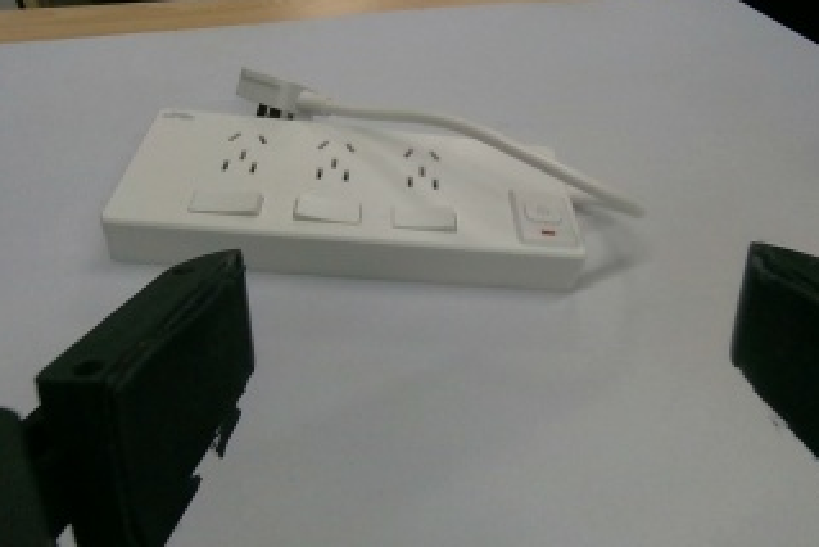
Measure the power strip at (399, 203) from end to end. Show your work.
Real span ≈ 21.1 cm
Opposite edges: (119, 182), (574, 217)
Apparent span = √((574 − 119)² + (217 − 182)²) = 456 px
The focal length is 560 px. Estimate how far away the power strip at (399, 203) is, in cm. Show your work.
Distance = focal length × real span / apparent span = 560 × 21.1 / 456 = 25.9 cm
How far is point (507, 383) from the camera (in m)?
0.232
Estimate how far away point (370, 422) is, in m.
0.211
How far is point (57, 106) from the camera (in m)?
0.316
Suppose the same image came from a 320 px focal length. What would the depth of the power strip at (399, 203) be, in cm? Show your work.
Distance = focal length × real span / apparent span = 320 × 21.1 / 456 = 14.8 cm
